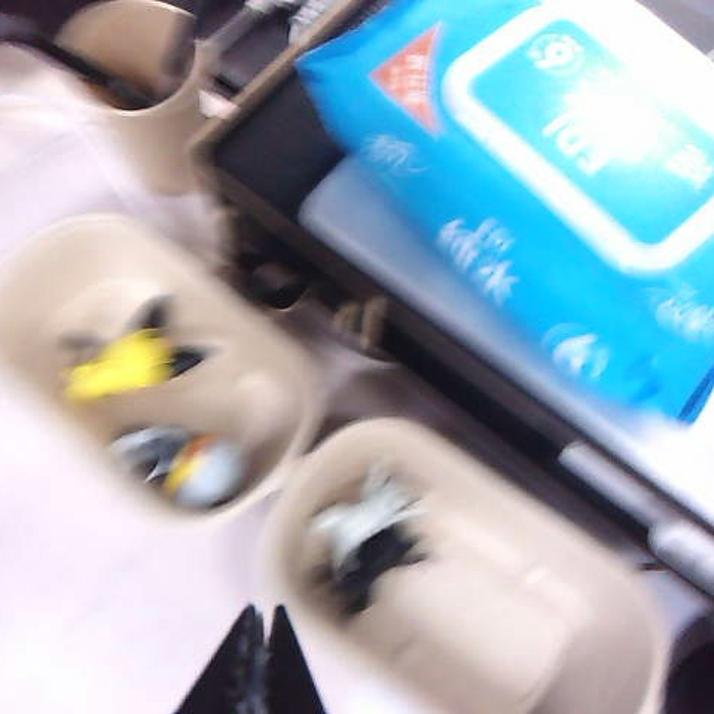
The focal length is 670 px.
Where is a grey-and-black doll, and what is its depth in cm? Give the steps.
Location: (362, 543)
Edges: (320, 577), (418, 503)
Size in the image = √((418 − 320)² + (577 − 503)²) = 123 px
Physical size ≈ 6.5 cm
Distance from the camera = focal length × physical size ÷ size in the image = 670 × 6.5 ÷ 123 = 35.4 cm
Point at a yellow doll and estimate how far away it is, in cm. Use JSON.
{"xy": [119, 368], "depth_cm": 37.0}
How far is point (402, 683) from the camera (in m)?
0.32
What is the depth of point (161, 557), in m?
0.36
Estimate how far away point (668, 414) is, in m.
0.25
